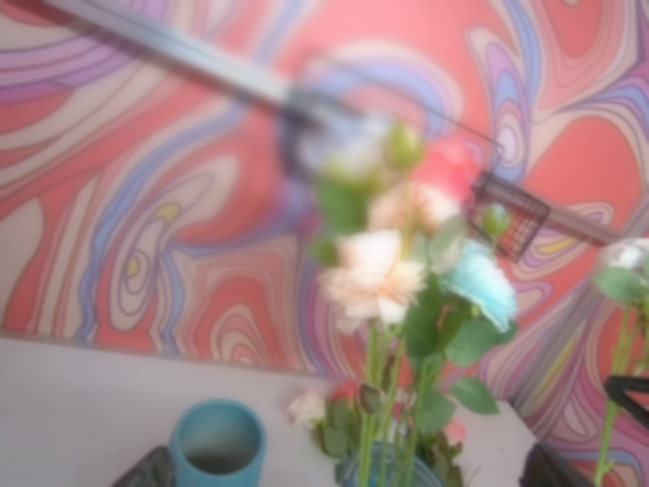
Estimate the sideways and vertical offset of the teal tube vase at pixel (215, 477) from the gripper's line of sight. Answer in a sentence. That's 8.8 cm left and 14.3 cm down.
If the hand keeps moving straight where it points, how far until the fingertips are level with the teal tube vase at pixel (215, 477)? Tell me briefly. Roughly 9.6 cm ahead of the tips.
